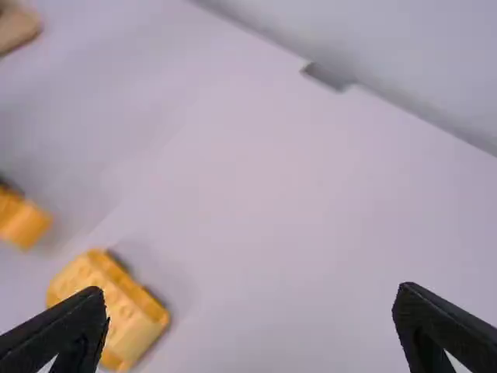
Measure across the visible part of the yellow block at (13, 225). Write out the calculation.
Physical span ≈ 3.3 cm
Edges: (6, 239), (27, 201)
Span in pixels = √((27 - 6)² + (239 - 201)²) = 43 px
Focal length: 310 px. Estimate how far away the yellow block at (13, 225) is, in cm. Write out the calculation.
Distance = focal length · physical span / span in pixels = 310 · 3.3 / 43 = 23.8 cm
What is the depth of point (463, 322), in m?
0.07
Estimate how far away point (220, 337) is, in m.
0.25
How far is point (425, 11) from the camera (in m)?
0.32
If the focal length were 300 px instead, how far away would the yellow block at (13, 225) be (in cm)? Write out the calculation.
Distance = focal length · physical span / span in pixels = 300 · 3.3 / 43 = 23.0 cm
